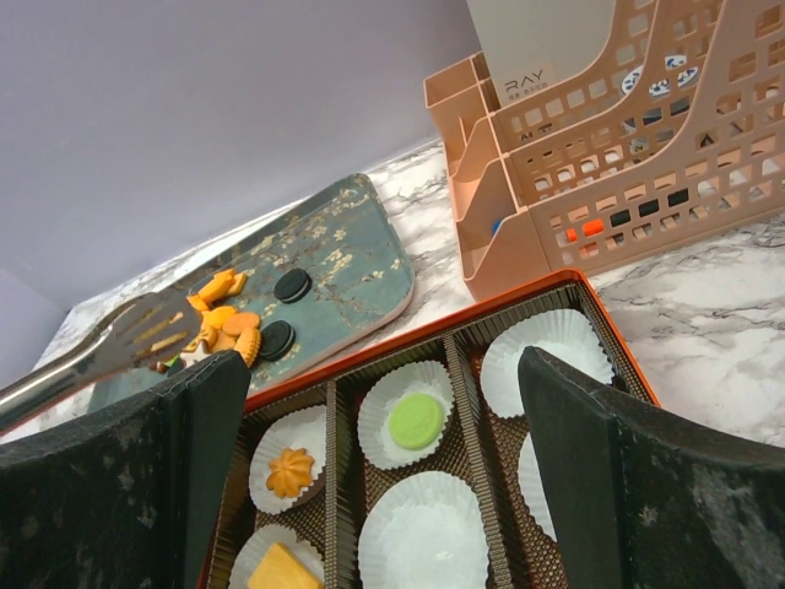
Prompt: Going to the orange flower cookie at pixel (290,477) after the green round, would the gripper head right or left?
Response: left

Prompt: Moving from the green round to the orange flower cookie, does the horizontal pixel coordinate increase?
Response: no

